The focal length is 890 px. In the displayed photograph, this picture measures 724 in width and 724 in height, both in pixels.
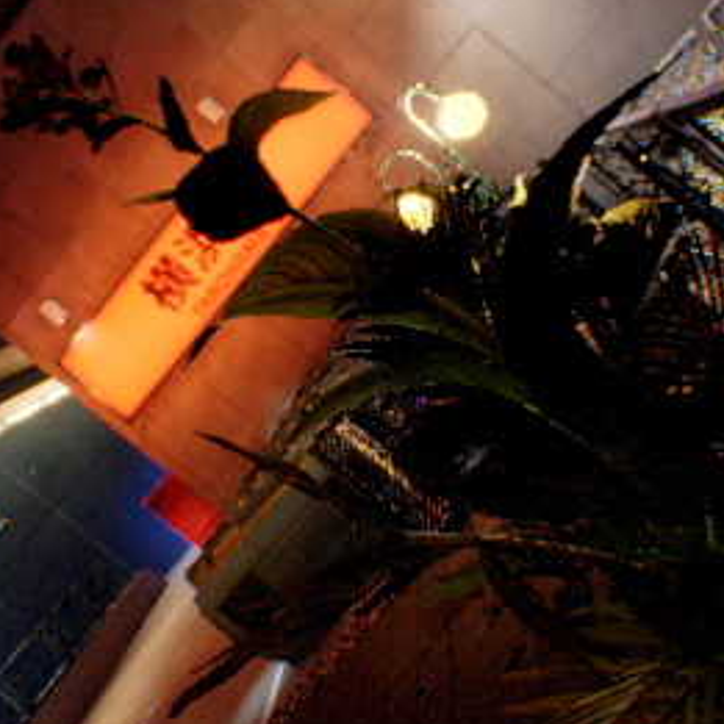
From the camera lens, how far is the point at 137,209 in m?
15.0

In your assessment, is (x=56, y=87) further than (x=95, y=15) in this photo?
No

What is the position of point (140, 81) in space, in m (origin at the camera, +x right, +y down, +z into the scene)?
(-3.72, -4.73, 14.62)

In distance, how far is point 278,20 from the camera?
562 inches

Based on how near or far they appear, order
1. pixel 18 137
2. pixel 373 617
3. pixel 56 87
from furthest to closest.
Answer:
pixel 18 137 → pixel 373 617 → pixel 56 87

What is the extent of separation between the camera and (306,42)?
47.0 ft

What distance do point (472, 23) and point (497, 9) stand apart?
0.46m

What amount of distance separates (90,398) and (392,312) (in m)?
14.6

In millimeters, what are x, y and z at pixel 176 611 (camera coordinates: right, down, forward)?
(-4101, 5451, 20179)

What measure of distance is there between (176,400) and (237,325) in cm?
173

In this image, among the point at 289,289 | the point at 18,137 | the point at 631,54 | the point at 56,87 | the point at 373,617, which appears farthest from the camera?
the point at 18,137

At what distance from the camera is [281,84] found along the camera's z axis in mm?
14294

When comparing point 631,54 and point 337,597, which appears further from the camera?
point 631,54

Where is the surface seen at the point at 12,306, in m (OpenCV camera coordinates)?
(-6.08, -1.01, 15.50)

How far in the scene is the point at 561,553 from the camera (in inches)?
67.5

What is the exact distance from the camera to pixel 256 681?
874 centimetres

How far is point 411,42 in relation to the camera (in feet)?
46.6

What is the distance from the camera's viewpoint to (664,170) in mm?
3534

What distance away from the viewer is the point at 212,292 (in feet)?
49.3

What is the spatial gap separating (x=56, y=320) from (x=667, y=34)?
11.1 metres

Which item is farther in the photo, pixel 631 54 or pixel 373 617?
pixel 631 54

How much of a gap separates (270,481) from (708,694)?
6.39 meters

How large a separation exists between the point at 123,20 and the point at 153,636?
13292mm
